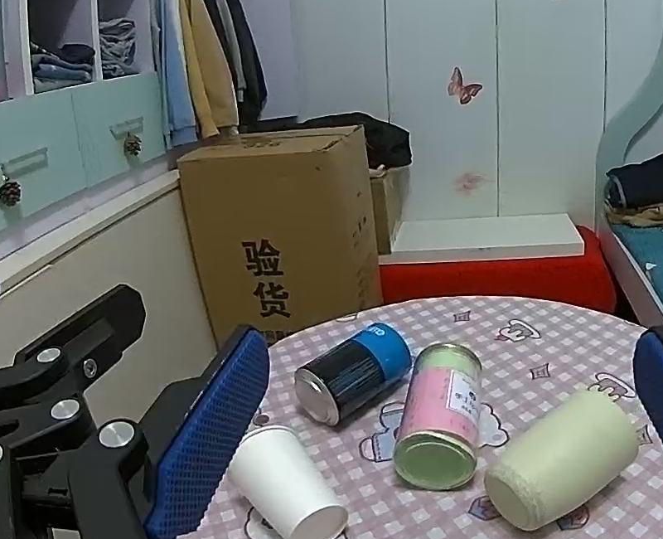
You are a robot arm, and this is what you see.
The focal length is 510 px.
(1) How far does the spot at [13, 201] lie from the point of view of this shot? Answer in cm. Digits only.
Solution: 86
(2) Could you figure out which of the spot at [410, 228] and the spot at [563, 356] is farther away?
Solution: spot at [410, 228]
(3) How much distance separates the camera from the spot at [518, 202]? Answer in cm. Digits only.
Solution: 178
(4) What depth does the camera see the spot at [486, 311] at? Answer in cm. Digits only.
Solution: 64
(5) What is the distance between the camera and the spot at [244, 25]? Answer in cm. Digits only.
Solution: 160
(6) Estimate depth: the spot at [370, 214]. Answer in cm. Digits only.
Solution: 144
